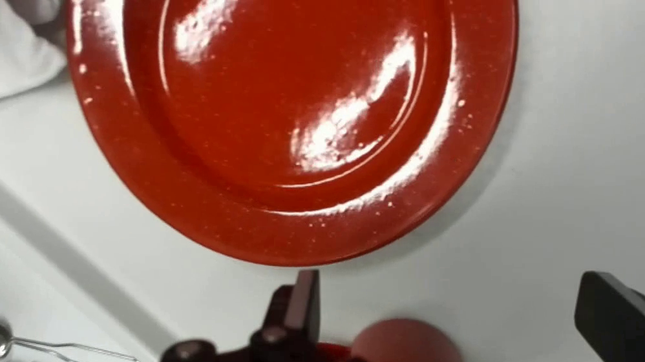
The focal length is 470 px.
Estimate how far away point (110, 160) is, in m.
0.292
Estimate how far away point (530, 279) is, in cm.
29.4
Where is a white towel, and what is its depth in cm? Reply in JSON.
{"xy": [2, 60], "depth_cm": 30.8}
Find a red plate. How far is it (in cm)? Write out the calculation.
Location: (292, 115)
Endpoints: (93, 132), (492, 132)
Span in pixels = 492 − 93 = 399 px
Physical span ≈ 23.8 cm
Depth = focal length × physical span ÷ span in pixels = 470 × 23.8 ÷ 399 = 28.0 cm
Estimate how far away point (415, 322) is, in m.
0.300
